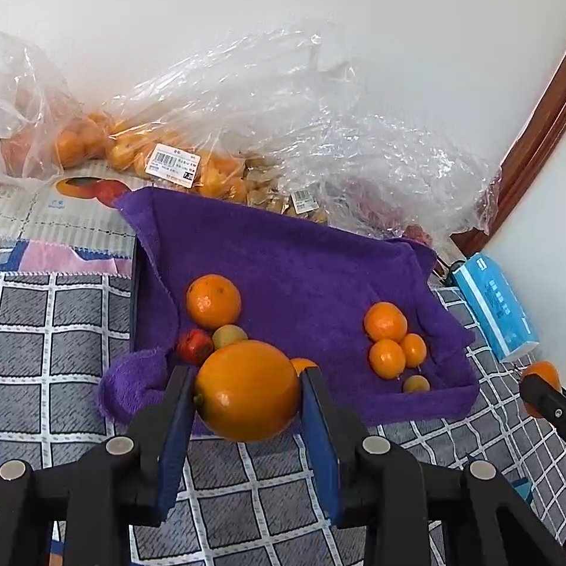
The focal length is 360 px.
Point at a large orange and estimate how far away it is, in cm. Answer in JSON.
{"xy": [247, 392], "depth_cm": 10.3}
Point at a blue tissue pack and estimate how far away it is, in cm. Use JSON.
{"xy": [507, 328], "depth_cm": 39.5}
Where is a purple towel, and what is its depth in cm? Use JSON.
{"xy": [306, 280], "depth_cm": 36.1}
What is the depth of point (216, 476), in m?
0.200
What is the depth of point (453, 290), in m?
0.468
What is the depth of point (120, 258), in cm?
29.3
